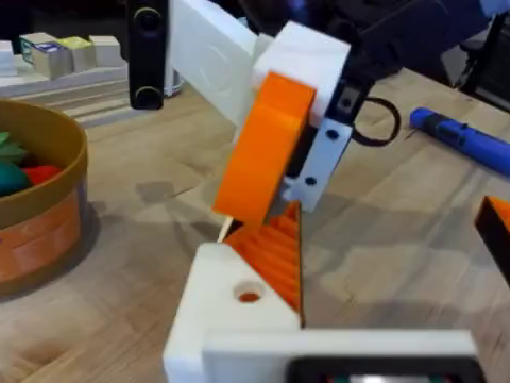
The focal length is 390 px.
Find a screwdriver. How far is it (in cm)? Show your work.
Location: (496, 153)
Opposite edges: (471, 157), (483, 133)
Span in pixels = sqrt((483 - 471)^2 + (157 - 133)^2) = 27 px
True span: about 4.1 cm
Distance = focal length * true span / span in pixels = 390 * 4.1 / 27 = 59.2 cm
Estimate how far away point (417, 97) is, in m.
0.811
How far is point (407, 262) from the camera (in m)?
0.412
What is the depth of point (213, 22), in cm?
23.9
